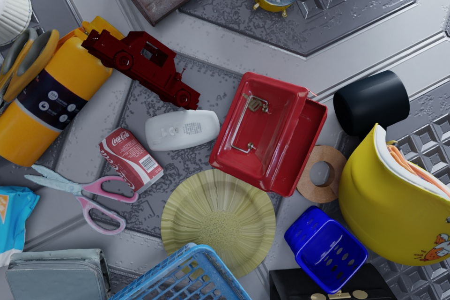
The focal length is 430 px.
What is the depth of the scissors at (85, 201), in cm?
65.6
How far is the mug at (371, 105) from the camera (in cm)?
69.7
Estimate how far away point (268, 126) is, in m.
0.591
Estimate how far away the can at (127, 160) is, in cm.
64.8
